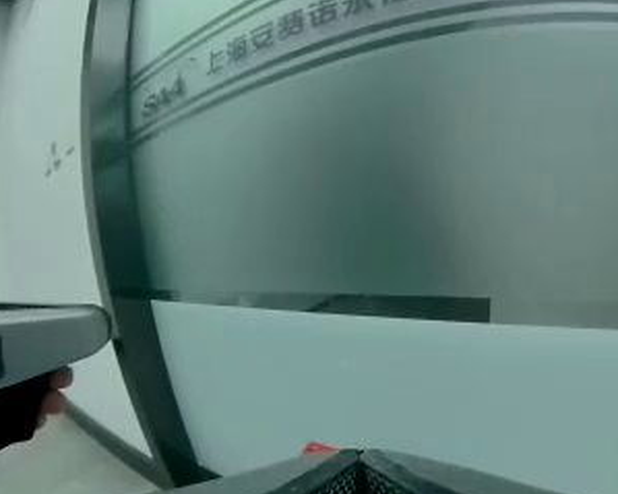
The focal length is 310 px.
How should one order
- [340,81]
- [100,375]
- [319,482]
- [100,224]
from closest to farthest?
[319,482], [340,81], [100,224], [100,375]

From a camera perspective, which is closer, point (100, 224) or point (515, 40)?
point (515, 40)

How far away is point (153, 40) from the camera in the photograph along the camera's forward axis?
76.6cm

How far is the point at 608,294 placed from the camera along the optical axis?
30.8 centimetres

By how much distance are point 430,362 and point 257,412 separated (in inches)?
18.46

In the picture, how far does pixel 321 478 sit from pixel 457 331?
1.412ft

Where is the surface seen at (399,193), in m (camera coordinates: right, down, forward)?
(0.137, -0.085, 0.467)

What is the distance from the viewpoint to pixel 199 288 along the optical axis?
76.0cm

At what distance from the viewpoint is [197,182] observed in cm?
71.3

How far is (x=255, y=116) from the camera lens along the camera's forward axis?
60.3 centimetres

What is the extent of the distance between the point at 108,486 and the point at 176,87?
5.064ft

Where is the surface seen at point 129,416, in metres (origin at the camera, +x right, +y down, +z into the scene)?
(-0.727, 0.629, 1.048)

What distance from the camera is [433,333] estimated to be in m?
0.46

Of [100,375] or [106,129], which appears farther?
[100,375]

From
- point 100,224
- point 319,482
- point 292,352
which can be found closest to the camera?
point 319,482

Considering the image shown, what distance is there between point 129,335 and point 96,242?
0.28 m

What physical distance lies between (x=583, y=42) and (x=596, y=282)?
0.34m

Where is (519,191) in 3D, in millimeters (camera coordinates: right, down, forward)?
(284, -86, 371)

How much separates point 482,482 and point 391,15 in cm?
58.0

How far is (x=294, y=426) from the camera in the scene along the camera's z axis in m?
0.65

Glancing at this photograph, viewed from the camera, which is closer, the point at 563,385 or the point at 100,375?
the point at 563,385

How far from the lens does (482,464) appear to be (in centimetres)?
41.7

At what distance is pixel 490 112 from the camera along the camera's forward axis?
1.249 ft
